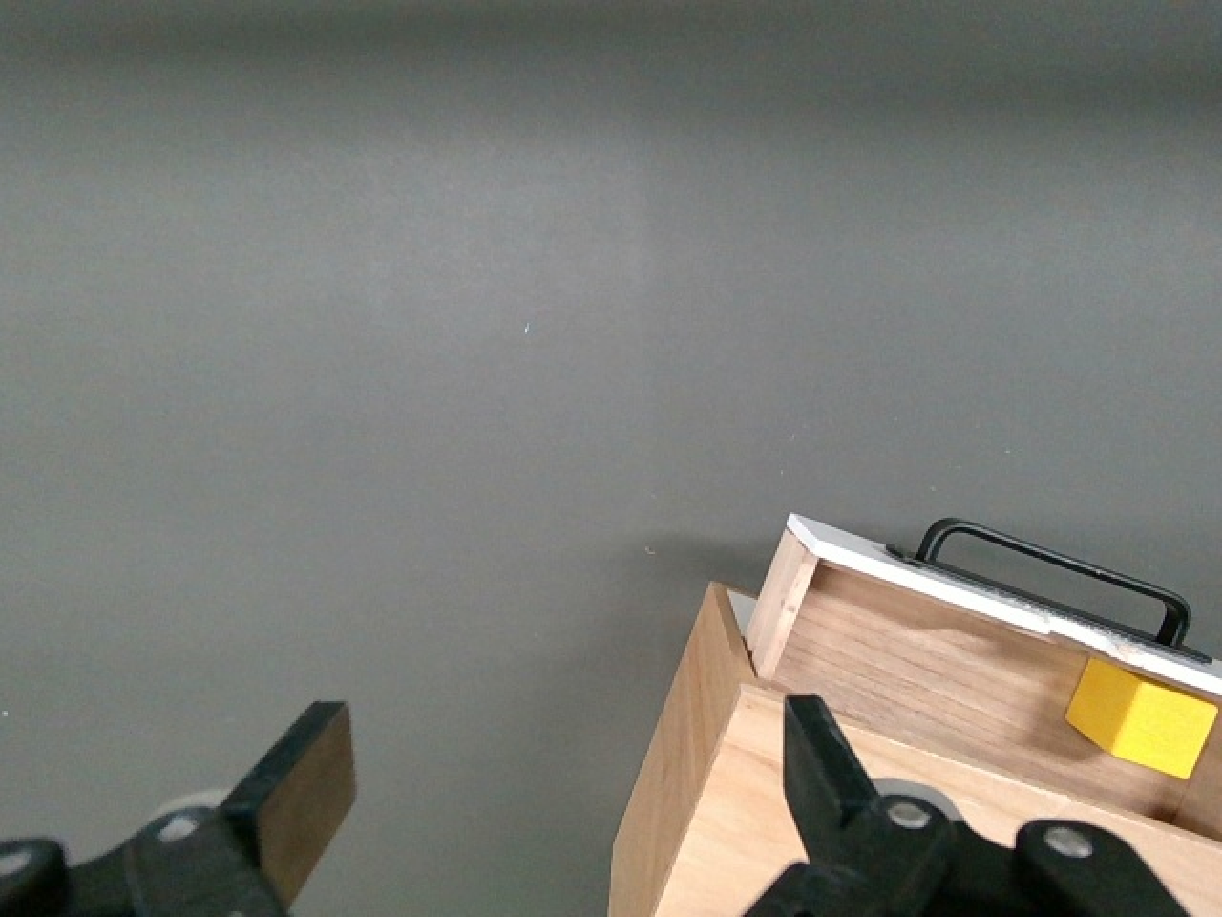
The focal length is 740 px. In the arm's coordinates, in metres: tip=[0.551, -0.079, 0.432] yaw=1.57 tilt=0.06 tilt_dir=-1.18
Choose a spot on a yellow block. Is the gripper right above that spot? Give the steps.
Yellow block: pixel (1152, 725)
Spot straight below the gripper: (634, 483)
Offset right in the image ≈ 0.318 m
Offset up in the image ≈ -0.133 m
Image right, in the arm's axes = (cos(yaw), sin(yaw)) = (cos(1.57), sin(1.57)) = (0.001, 1.000)
Image up, in the arm's axes = (-sin(yaw), cos(yaw)) = (-1.000, 0.001)
Move = offset right * image right + offset up * image up = 0.318 * (0.001, 1.000) + (-0.133) * (-1.000, 0.001) = (0.133, 0.318) m
Goal = tip + move = (0.551, -0.079) + (0.133, 0.318) = (0.684, 0.239) m
Length of the move = sqrt(0.133^2 + 0.318^2) = 0.345 m
Lined up (within 0.02 m)? 0.345 >= 0.02, so no
